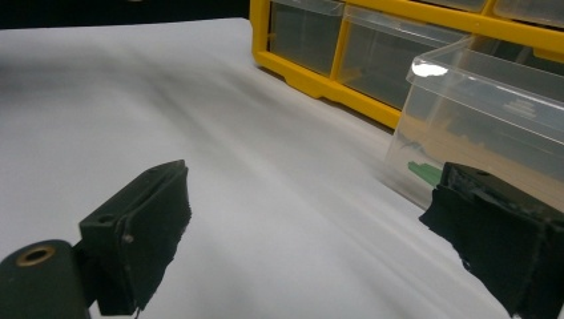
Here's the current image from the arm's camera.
Query: Which is nearer to us in this shot, pixel (140, 158) or pixel (516, 128)?
[A] pixel (140, 158)
[B] pixel (516, 128)
Result: B
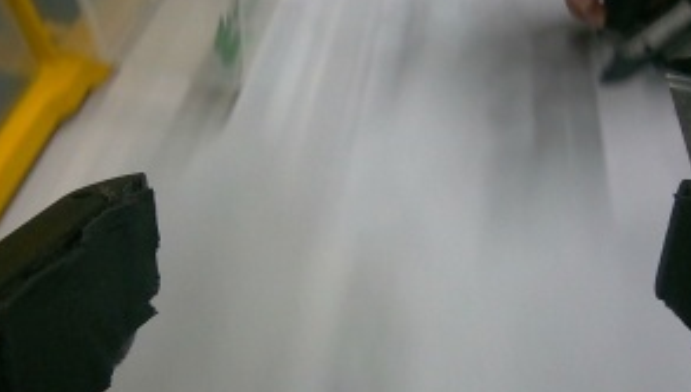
Query: Which is nearer to us in this shot, pixel (442, 178) or pixel (595, 34)?
[A] pixel (595, 34)
[B] pixel (442, 178)
Result: B
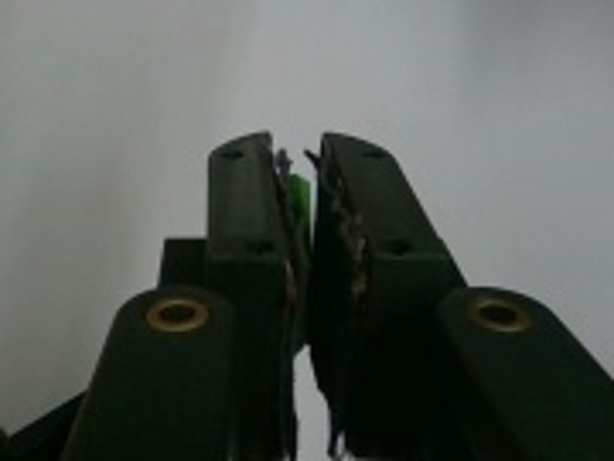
Query: Which is nearer to us in this shot, pixel (318, 244) or pixel (76, 29)?
[A] pixel (318, 244)
[B] pixel (76, 29)
Result: A
